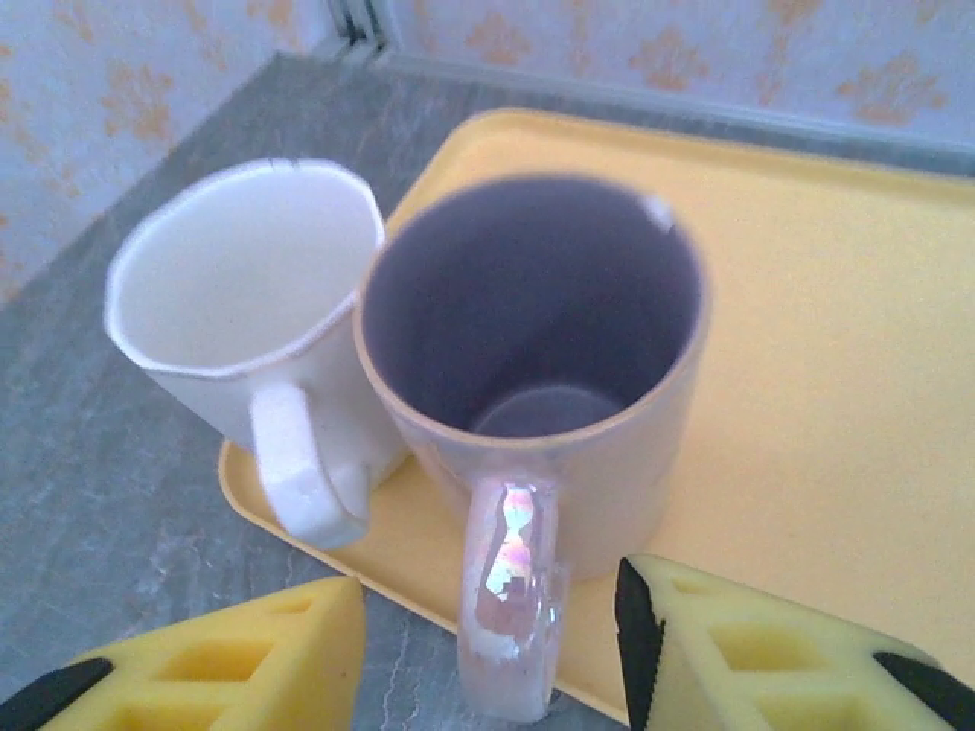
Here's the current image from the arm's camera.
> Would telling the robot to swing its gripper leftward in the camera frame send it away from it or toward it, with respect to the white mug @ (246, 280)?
toward it
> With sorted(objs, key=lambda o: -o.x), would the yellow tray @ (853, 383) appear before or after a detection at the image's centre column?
before
